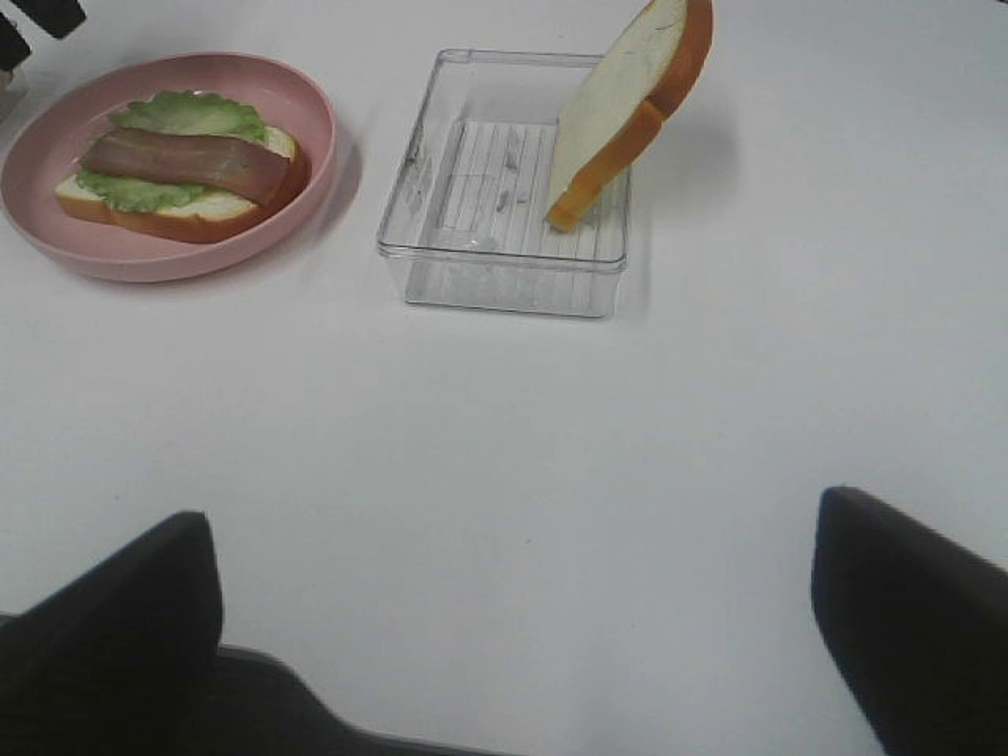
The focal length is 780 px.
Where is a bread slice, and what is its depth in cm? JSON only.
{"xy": [618, 111], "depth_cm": 43.1}
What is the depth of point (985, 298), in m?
0.435
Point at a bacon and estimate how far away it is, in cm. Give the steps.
Pixel: (229, 164)
Opposite edges: (97, 140), (282, 178)
Apparent span = √((282 - 97)² + (178 - 140)²) = 189 px
True span ≈ 11.9 cm
Distance = focal length × true span / apparent span = 780 × 11.9 / 189 = 49.1 cm
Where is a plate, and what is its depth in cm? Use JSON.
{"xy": [100, 251], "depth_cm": 47.4}
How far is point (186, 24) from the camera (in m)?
0.642
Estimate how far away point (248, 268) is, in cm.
47.0
